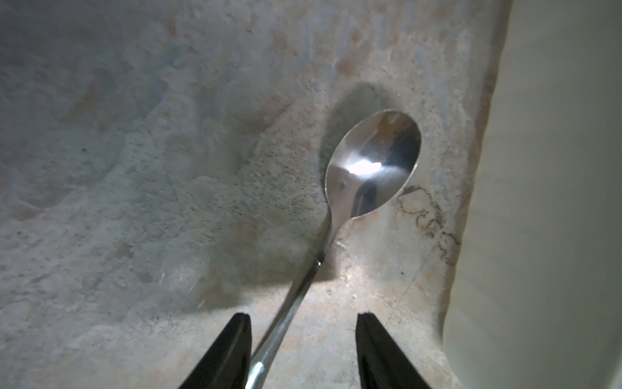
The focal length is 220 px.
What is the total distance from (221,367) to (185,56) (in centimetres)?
9.7

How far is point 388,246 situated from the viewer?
0.372 feet

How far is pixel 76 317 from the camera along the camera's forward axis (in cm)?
9.1

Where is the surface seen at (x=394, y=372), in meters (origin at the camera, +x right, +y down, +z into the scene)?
(0.024, 0.047, 0.064)

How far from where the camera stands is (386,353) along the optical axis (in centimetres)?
7.1

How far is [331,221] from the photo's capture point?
10.4cm

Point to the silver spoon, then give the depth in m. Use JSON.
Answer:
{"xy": [372, 162], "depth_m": 0.095}

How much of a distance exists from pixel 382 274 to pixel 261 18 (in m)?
0.118

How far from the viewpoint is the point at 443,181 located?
0.365 feet

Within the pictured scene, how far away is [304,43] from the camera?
0.283 feet

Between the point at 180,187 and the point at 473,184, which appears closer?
the point at 180,187

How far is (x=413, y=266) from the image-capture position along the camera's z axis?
119mm

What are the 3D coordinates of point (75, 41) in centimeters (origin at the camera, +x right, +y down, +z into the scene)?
(-7.8, -4.8, 7.2)

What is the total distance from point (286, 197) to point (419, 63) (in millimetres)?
77

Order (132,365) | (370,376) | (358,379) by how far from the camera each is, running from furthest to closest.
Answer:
1. (358,379)
2. (132,365)
3. (370,376)

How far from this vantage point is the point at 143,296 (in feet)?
0.310

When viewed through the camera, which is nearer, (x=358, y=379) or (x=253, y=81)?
(x=253, y=81)

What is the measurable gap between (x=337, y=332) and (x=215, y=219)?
0.275ft
